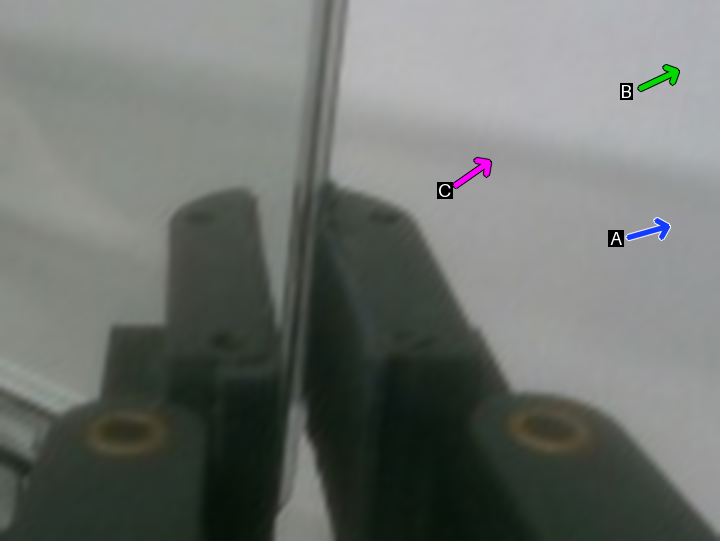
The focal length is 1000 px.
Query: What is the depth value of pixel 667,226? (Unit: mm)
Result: roughly 166 millimeters
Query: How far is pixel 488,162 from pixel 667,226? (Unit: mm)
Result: roughly 30 millimeters
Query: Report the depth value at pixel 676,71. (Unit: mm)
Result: roughly 175 millimeters
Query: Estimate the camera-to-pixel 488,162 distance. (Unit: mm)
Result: roughly 177 millimeters
